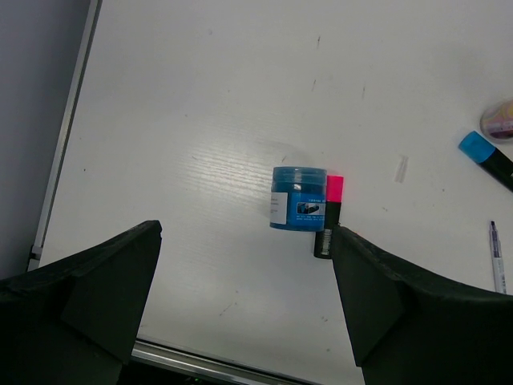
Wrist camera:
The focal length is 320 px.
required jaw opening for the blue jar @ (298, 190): 0.060m.
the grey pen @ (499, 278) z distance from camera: 0.390m.
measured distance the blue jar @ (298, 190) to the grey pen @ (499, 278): 0.285m.
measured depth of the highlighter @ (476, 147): 0.382m.
